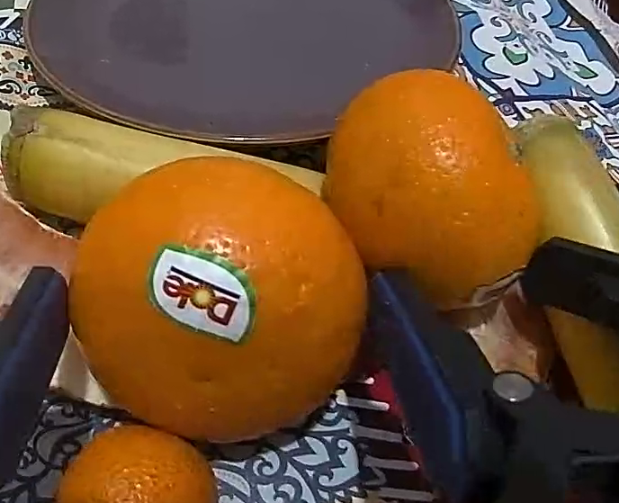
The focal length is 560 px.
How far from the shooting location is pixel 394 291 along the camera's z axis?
0.360 feet

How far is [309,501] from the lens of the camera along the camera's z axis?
0.131m

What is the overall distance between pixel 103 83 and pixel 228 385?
0.449ft

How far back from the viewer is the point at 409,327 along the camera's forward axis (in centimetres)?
9.8

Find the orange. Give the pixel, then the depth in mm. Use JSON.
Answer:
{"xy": [219, 297], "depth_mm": 99}

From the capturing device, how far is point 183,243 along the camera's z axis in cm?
10.1

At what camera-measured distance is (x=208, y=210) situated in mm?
105

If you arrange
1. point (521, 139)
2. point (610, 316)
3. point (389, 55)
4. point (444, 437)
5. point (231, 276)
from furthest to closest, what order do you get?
1. point (389, 55)
2. point (521, 139)
3. point (610, 316)
4. point (231, 276)
5. point (444, 437)

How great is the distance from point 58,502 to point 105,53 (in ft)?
0.561

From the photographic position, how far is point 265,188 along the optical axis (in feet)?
0.367

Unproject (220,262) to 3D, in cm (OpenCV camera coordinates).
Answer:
(-1.6, 0.2, 10.0)

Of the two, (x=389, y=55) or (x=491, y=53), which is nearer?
(x=389, y=55)

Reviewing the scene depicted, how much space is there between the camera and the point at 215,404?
10.8cm

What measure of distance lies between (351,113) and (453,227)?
0.126 ft

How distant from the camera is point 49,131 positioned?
0.488 feet

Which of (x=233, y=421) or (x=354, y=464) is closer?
(x=233, y=421)

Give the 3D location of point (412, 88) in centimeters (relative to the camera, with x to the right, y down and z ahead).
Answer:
(2.6, -3.8, 12.9)

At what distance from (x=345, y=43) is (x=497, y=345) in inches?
5.85
